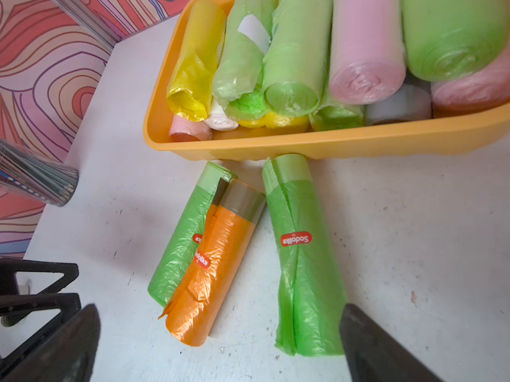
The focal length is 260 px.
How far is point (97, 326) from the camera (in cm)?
9.2
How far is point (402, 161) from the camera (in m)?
0.217
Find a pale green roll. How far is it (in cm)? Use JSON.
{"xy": [296, 59], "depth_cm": 20.0}
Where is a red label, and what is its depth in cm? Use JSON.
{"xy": [298, 237], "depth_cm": 20.4}
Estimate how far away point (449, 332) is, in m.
0.167
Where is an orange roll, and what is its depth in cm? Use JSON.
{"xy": [194, 305], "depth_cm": 23.9}
